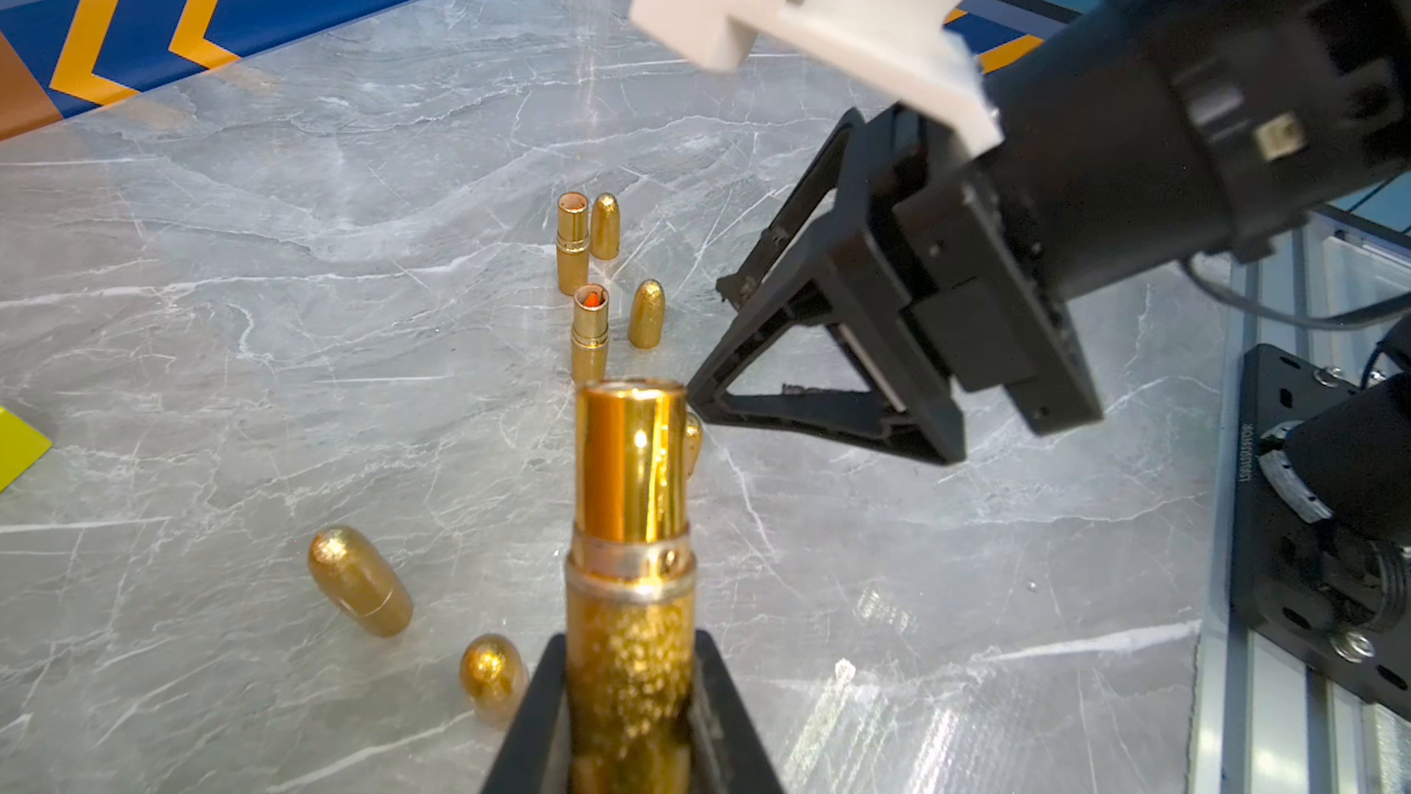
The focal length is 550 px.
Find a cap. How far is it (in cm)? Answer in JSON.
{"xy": [645, 312], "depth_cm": 29.5}
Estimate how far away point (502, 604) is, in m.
0.227
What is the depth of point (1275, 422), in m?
0.310
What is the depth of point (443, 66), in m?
0.474
